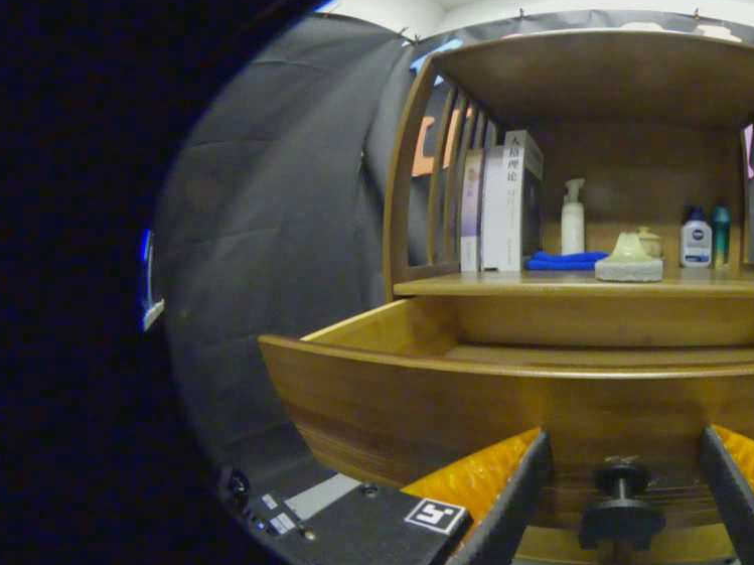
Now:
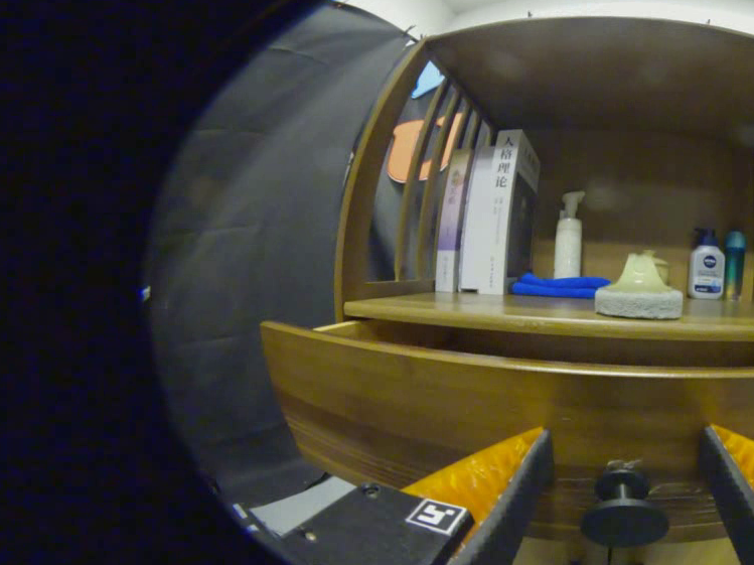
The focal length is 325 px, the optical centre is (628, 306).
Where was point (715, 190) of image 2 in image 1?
[701, 172]
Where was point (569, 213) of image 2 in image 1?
[572, 198]
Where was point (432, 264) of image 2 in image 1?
[457, 249]
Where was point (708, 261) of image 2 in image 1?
[696, 234]
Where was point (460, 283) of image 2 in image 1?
[482, 263]
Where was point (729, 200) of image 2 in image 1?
[715, 180]
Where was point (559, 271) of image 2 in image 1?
[566, 248]
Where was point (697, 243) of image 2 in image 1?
[686, 219]
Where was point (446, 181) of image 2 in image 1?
[463, 178]
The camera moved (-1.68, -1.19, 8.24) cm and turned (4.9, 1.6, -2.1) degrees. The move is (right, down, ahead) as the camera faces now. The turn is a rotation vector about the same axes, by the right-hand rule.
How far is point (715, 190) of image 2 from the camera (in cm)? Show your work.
Match in image 1: (701, 172)
Lens distortion: too large to triangulate
Depth by eye ≈ 57.1 cm
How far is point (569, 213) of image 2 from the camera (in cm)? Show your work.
Match in image 1: (572, 198)
Lens distortion: too large to triangulate
Depth by eye ≈ 52.8 cm
